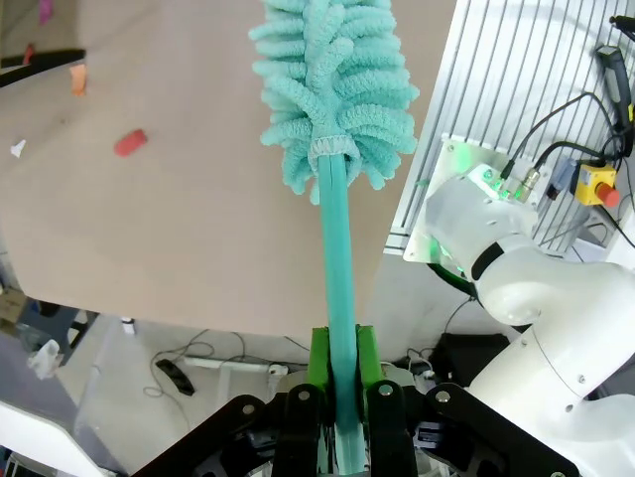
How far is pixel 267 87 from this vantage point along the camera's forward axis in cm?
11.7

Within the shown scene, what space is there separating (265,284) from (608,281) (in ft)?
1.419

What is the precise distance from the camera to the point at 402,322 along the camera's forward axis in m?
1.827

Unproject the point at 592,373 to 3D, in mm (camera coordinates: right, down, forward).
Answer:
(272, 128, 270)

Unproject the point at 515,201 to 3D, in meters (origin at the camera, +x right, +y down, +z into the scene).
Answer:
(0.308, -0.069, 0.512)

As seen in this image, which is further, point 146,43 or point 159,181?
point 159,181

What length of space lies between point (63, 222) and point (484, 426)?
53.5 centimetres

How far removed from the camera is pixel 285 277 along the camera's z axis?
0.497m

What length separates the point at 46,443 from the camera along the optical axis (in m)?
0.918

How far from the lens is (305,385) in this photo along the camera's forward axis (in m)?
0.109

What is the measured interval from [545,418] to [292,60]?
0.385 metres

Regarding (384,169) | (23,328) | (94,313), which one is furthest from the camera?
(94,313)

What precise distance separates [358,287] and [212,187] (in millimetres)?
246

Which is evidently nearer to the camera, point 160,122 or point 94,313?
point 160,122

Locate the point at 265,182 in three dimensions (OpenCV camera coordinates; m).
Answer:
(-0.065, -0.073, 0.413)

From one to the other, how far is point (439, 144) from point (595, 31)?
394 mm

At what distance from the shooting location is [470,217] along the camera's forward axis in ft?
1.640

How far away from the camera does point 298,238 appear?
461 mm

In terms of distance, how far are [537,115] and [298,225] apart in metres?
0.451

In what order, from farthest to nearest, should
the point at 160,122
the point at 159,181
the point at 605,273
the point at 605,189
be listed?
the point at 605,189 → the point at 159,181 → the point at 160,122 → the point at 605,273

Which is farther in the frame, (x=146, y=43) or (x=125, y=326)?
(x=125, y=326)

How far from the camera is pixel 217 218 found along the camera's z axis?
435 millimetres

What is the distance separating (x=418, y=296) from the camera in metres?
1.732
